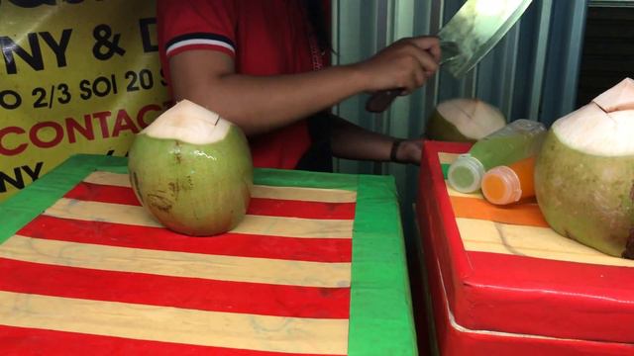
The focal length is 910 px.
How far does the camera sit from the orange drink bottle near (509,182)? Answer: around 114.2 cm
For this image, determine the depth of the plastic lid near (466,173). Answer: around 118.9 cm
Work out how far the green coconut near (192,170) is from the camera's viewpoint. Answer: around 117.8 cm
